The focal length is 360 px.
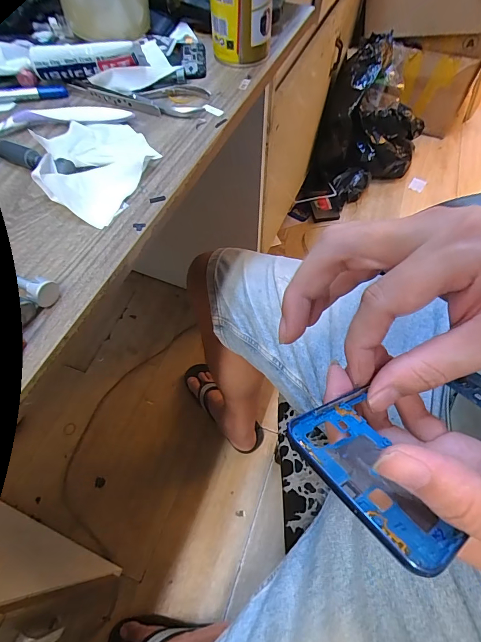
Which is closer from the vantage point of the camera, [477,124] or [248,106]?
[248,106]

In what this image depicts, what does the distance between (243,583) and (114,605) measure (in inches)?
10.72

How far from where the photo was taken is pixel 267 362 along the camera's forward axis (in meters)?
0.47

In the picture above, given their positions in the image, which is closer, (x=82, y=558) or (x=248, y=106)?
(x=248, y=106)

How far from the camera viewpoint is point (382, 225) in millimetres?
184

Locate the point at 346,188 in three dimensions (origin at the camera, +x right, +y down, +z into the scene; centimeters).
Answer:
(38.9, -48.4, 131.7)

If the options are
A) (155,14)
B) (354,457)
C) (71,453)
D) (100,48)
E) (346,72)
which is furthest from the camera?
(346,72)

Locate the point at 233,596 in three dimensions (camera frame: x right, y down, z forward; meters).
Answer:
(-0.014, 0.579, 0.755)

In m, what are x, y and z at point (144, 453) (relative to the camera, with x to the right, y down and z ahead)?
(-0.243, 0.335, 0.911)

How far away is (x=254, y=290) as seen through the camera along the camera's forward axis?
482mm

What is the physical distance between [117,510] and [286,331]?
84.4 centimetres

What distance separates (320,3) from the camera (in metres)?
0.82

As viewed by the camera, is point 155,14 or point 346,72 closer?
point 155,14

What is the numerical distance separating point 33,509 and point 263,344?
2.472 ft

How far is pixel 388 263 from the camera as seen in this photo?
184 millimetres

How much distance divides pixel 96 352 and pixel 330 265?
0.99 meters

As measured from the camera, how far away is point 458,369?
0.18 meters

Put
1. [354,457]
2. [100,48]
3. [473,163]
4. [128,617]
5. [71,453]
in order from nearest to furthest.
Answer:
[354,457] < [100,48] < [128,617] < [71,453] < [473,163]

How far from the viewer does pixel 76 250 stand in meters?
0.27

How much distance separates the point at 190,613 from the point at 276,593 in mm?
567

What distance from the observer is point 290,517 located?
0.45 metres

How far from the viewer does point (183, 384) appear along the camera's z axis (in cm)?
99.0

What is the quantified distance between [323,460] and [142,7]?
1.822 feet
